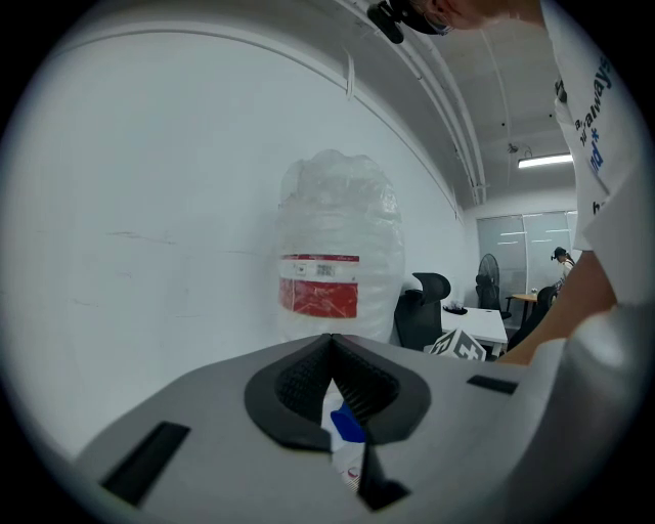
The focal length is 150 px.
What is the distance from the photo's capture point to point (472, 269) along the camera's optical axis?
2571 millimetres

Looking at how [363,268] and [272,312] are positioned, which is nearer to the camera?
[363,268]

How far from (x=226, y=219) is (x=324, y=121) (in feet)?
1.776

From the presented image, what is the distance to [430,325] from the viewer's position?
0.701 metres

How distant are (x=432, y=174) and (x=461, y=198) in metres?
2.166

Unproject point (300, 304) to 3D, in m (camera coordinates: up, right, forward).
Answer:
(-0.065, -0.040, 0.215)

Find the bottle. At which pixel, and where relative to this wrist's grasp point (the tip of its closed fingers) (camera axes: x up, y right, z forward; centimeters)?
[337,252], offset (6.3, 0.4, 9.7)

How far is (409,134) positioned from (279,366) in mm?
1670

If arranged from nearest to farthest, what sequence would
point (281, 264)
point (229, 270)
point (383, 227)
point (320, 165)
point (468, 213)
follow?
point (320, 165) < point (383, 227) < point (281, 264) < point (229, 270) < point (468, 213)

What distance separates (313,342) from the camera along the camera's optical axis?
3.55 inches

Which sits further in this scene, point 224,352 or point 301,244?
point 224,352

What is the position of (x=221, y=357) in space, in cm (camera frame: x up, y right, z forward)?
(-22.3, -24.1, 27.2)

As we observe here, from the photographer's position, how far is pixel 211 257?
11.01 inches

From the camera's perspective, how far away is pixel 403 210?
791mm

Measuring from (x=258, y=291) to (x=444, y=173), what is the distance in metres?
2.627

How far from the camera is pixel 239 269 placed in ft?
1.030

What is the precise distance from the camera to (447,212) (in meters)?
1.542

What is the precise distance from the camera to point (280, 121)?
0.386 m
